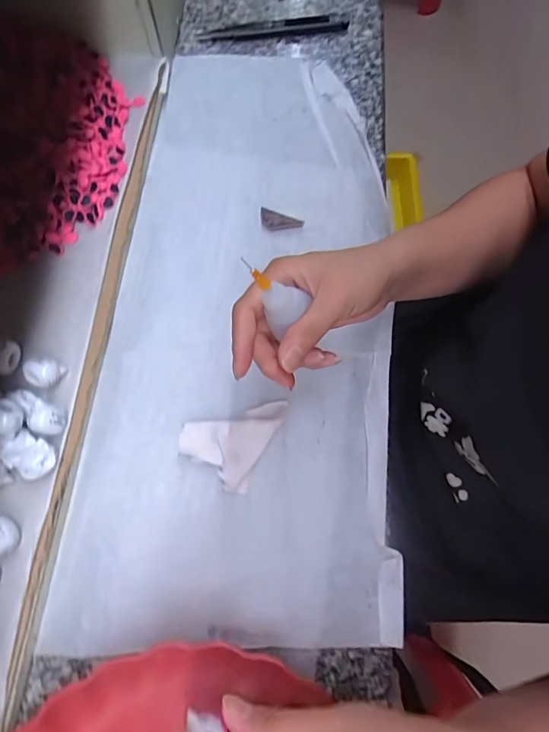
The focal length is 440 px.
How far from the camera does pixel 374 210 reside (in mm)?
399

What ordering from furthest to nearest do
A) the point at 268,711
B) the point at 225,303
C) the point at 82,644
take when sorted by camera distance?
the point at 225,303 > the point at 82,644 > the point at 268,711

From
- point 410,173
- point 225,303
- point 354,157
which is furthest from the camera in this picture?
point 410,173

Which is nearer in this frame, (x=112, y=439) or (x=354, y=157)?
(x=112, y=439)

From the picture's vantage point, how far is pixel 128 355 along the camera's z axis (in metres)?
0.346

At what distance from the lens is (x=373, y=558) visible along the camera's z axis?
318mm

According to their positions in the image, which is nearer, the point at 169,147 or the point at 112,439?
the point at 112,439

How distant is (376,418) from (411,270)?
118 millimetres

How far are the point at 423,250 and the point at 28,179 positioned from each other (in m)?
0.311

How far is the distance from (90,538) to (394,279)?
274mm

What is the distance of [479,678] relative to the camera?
2.449 feet

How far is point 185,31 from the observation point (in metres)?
0.457

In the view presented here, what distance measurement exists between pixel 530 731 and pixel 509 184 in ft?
1.255

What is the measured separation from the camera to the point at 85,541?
304mm

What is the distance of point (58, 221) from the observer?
358 millimetres

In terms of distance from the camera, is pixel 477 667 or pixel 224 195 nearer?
pixel 224 195

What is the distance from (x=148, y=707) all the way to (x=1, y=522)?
15.4 cm

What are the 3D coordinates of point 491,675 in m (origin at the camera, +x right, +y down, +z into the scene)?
(0.375, 0.534, 0.755)

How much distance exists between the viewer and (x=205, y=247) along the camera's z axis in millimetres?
380

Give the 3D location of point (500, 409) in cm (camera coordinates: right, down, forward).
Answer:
(16.7, 3.2, 32.2)

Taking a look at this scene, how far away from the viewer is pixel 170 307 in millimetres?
362

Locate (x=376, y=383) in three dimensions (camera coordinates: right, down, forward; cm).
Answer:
(8.3, 1.4, 35.2)

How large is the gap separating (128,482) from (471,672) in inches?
30.35
